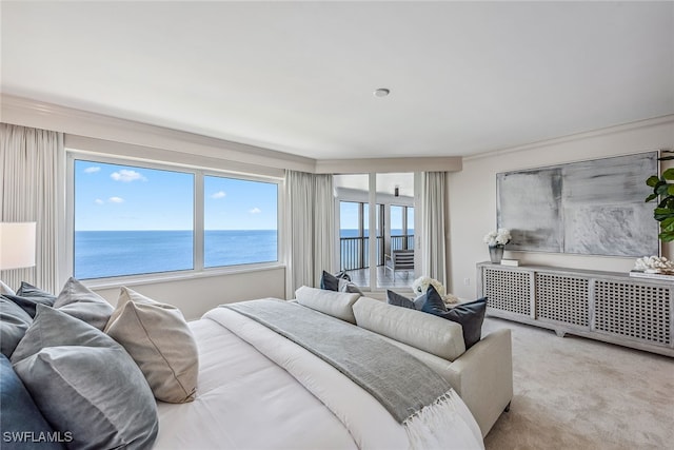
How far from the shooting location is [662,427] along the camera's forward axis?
5.92 feet

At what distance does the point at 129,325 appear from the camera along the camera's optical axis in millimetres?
1189

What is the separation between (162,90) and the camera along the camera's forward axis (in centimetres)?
231

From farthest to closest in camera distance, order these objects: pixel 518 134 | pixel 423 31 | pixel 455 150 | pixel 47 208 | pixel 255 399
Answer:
pixel 455 150, pixel 518 134, pixel 47 208, pixel 423 31, pixel 255 399

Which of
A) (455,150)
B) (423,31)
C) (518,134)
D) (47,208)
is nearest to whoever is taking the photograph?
(423,31)

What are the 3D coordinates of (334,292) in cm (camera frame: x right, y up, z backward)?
(-2, -52, -222)

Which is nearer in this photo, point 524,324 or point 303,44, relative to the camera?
point 303,44

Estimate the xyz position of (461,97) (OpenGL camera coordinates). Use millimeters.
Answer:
(1059, 1081, -2447)

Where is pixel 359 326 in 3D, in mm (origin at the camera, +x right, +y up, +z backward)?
(152, -679, -1938)

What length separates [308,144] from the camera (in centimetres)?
387

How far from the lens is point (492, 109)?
269 centimetres

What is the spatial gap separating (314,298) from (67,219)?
8.96ft

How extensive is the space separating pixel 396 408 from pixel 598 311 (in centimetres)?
313

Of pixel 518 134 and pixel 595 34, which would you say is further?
pixel 518 134

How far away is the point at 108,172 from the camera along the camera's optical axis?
3252mm

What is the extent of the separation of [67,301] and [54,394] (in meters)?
0.76

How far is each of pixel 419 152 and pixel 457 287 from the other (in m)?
2.22

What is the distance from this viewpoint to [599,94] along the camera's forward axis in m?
2.40

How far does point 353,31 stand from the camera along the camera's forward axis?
5.33 ft

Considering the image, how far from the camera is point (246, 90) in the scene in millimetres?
2312

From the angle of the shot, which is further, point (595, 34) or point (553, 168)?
point (553, 168)

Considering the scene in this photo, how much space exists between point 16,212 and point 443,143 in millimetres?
4527

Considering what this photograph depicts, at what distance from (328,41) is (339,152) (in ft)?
8.28
